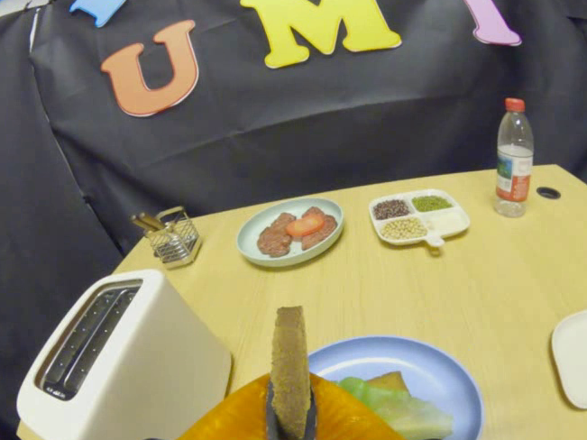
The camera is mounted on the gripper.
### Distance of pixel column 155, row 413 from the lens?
14.8 cm, roughly.

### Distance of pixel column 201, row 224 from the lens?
71.6 cm, roughly.

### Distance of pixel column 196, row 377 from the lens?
21.5 cm, roughly.

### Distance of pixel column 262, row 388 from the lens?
11.0 cm, roughly.

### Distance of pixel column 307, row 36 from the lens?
59.6 cm, roughly.

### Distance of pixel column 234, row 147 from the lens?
76.9 cm, roughly.

